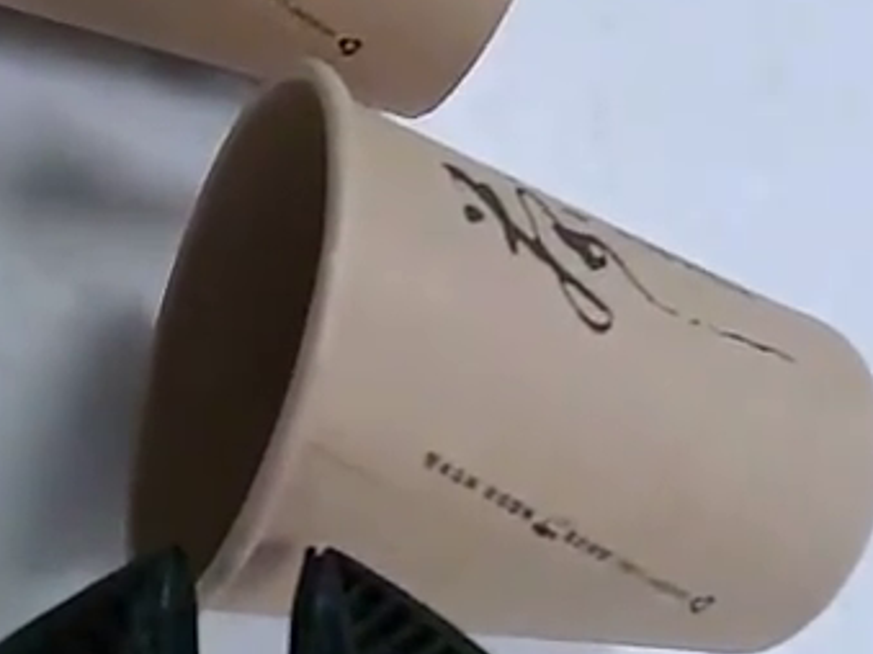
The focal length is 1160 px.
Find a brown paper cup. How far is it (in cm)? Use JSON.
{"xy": [433, 374], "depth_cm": 12.4}
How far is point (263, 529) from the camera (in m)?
0.13
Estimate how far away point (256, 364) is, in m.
0.18
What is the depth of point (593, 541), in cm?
13.7
